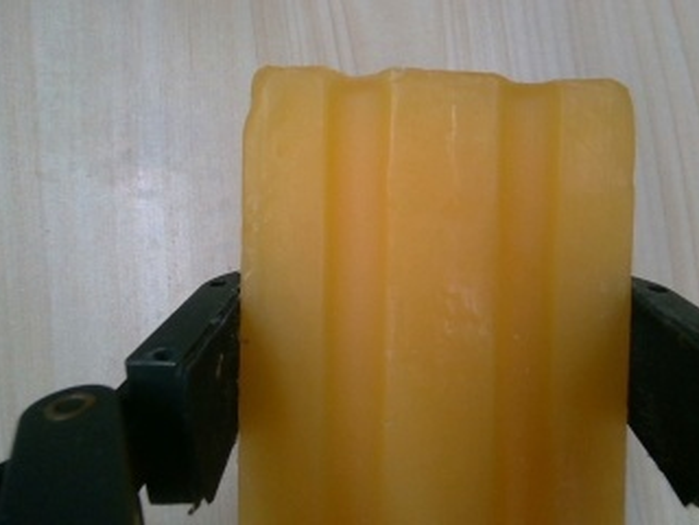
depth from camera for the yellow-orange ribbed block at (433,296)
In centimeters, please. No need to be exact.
8 cm
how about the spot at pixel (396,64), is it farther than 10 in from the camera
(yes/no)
no
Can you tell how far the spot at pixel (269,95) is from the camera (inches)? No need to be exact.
3 in
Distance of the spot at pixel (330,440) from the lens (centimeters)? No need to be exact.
8 cm
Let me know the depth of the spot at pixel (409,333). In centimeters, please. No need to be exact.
8 cm
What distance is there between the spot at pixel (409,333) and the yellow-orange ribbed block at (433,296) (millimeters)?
7 mm
